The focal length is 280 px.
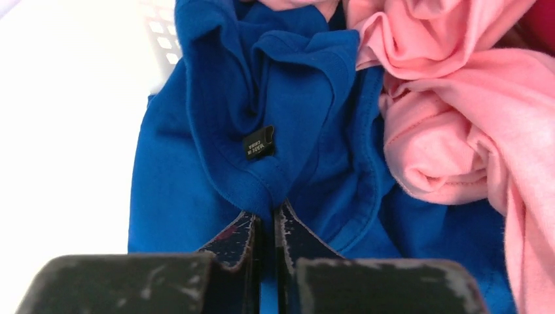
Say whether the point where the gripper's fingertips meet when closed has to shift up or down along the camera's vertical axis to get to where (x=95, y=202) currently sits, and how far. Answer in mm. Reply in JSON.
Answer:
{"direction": "down", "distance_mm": 28}

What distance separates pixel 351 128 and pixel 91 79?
10.78 inches

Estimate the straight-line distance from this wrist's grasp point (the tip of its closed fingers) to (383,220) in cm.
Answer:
7.3

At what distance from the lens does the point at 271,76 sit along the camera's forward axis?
13.8cm

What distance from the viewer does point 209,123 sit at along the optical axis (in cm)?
13.2

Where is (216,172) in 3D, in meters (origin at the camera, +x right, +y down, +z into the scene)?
(-0.027, 0.006, 0.125)

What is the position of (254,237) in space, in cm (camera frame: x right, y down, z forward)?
(-0.7, 2.4, 8.7)

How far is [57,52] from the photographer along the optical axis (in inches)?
11.40

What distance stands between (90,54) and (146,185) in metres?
0.21

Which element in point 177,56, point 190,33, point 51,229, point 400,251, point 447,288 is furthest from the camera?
point 51,229

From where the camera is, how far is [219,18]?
0.13 metres

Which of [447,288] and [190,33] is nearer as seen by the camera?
[447,288]

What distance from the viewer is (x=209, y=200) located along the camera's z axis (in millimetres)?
139

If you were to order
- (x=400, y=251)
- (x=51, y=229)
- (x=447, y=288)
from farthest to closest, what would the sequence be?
(x=51, y=229) → (x=400, y=251) → (x=447, y=288)

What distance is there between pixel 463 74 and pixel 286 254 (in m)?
0.12

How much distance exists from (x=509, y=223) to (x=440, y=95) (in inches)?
2.41

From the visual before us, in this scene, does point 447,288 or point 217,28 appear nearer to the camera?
point 447,288

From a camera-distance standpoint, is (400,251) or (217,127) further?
(400,251)

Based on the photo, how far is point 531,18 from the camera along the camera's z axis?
13.6cm

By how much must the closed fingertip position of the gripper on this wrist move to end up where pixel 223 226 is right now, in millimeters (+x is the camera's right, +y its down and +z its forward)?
(-22, 12, -13)

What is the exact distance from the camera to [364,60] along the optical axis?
148 mm

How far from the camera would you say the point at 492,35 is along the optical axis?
0.13 meters

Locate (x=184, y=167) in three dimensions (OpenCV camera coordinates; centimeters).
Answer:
(-4.7, 0.4, 14.3)

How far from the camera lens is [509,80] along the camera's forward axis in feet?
0.38

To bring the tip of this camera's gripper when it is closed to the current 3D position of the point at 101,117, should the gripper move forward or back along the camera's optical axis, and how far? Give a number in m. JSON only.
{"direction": "forward", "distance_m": 0.143}

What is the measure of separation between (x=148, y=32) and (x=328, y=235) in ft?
0.82

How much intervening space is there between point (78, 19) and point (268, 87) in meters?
0.26
